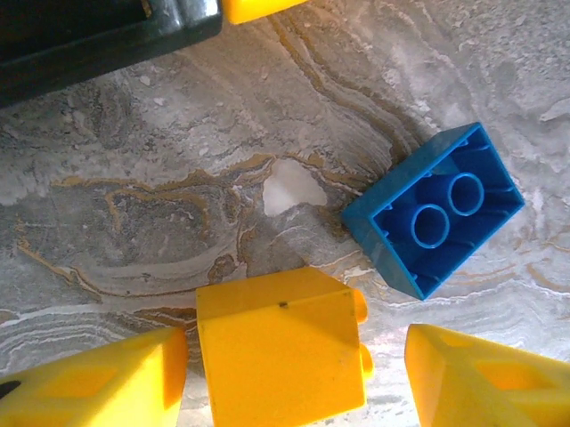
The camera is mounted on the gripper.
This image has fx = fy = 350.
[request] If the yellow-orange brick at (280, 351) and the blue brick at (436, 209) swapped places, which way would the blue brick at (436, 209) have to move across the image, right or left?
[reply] Left.
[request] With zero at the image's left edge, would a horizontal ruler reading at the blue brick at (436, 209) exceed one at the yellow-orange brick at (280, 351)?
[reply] Yes.
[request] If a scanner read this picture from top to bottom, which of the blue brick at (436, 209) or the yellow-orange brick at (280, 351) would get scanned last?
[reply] The yellow-orange brick.
